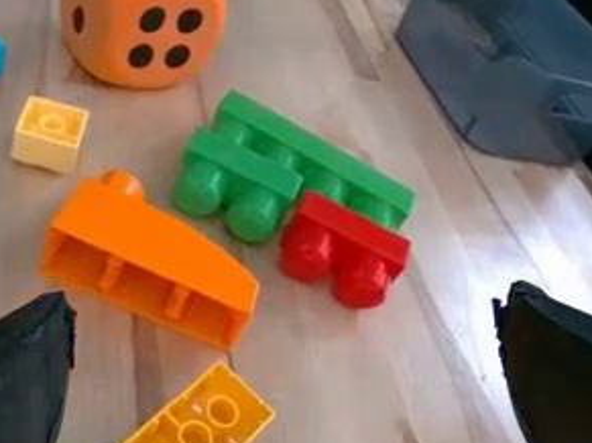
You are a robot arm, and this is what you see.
**Which side of the photo, top or bottom, should a crop start from so that the orange brick located at column 149, row 263 disappears before the yellow brick located at column 192, row 441?**
top

**Using pixel coordinates with the origin at the top-left corner, does the orange brick located at column 149, row 263 have a larger x value than the green bricks?**
no

**If the orange brick located at column 149, row 263 were mistakenly moved to exactly where the green bricks is, would it shift to the right or left?**
right

**If the yellow brick located at column 192, row 441 and the red brick located at column 346, row 250 are sorted by x with reverse=True, which ends up last, the yellow brick located at column 192, row 441 or the red brick located at column 346, row 250?**
the yellow brick

